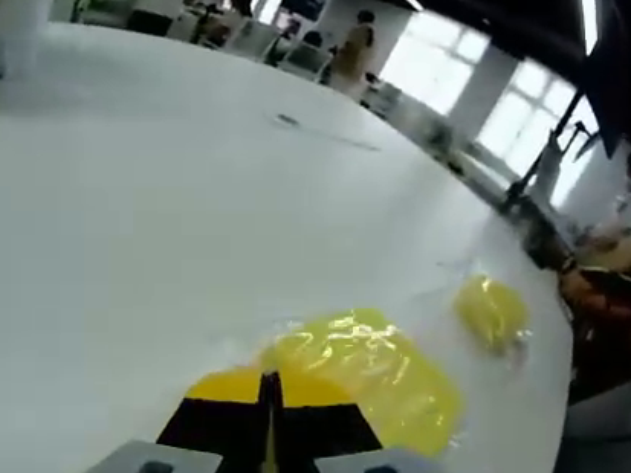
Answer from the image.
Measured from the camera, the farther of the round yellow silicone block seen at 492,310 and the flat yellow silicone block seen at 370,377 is the round yellow silicone block.
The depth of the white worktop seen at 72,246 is 0.144 meters.
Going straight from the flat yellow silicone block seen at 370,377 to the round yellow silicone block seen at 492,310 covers 0.197 meters.
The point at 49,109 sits 0.222 meters from the camera.
